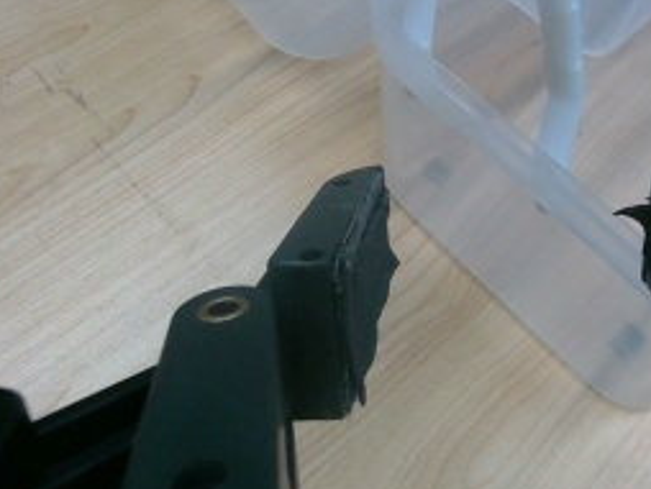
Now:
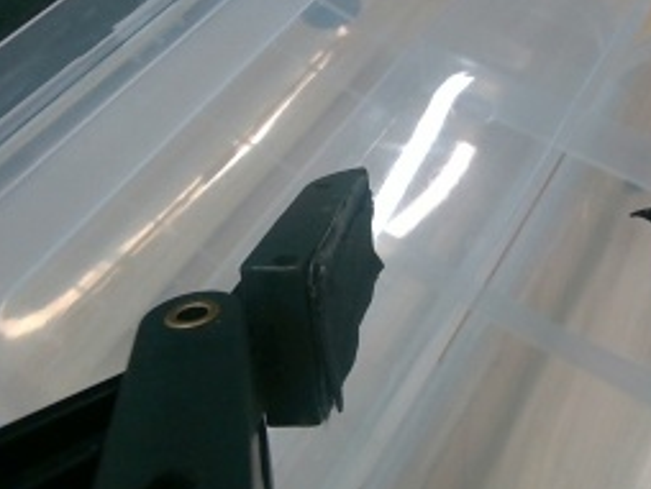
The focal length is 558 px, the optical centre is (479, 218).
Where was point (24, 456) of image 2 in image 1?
on the gripper
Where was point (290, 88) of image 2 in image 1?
out of view
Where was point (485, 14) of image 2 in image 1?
out of view
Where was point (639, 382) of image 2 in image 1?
out of view
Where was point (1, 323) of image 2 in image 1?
out of view
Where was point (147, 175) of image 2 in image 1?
out of view
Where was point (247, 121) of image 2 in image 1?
out of view
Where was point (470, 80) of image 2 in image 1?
out of view
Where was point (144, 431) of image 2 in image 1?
on the gripper
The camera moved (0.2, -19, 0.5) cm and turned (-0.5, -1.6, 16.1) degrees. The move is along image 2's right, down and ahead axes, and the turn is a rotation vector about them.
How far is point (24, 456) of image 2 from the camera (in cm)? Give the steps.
Same point in image 1: it moves with the camera, so can't triangulate
Estimated depth ≈ 6.3 cm
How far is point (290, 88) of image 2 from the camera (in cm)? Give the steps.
Same point in image 1: out of view, so can't triangulate
Estimated depth ≈ 41.0 cm
